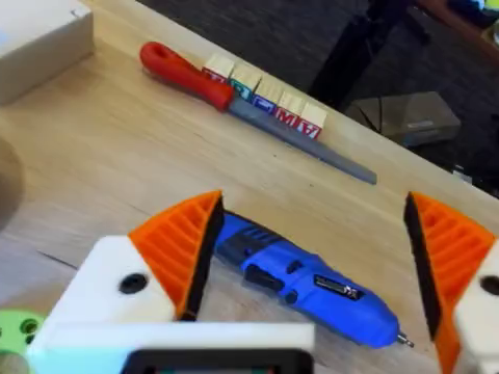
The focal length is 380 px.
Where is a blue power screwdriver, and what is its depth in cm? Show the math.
Location: (277, 265)
Edges: (301, 310), (326, 265)
Size in pixels = √((326 - 301)² + (310 - 265)²) = 51 px
Physical size ≈ 4.5 cm
Distance from the camera = focal length × physical size / size in pixels = 380 × 4.5 / 51 = 33.5 cm
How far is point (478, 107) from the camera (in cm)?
249.6
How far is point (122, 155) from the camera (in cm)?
35.9
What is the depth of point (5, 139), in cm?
32.2
